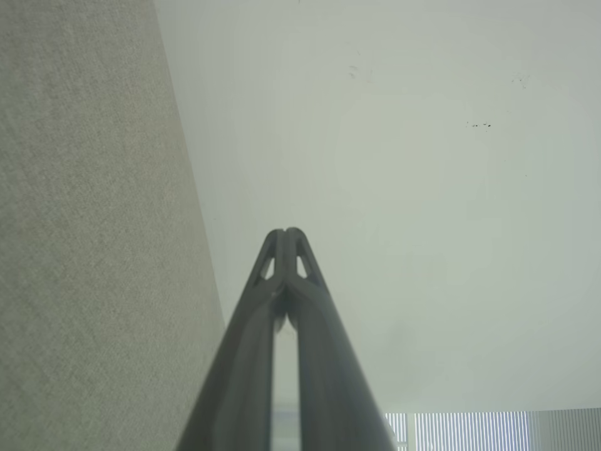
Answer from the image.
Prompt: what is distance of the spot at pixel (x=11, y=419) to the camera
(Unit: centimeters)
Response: 14.4 cm or so.

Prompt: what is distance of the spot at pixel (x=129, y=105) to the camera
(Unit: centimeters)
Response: 23.0 cm or so.

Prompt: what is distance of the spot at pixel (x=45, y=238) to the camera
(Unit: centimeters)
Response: 16.0 cm or so.

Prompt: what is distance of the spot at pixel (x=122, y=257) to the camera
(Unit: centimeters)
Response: 22.4 cm or so.

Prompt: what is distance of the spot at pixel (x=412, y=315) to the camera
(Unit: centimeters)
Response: 73.8 cm or so.

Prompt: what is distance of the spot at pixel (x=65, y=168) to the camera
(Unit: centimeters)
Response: 17.1 cm or so.

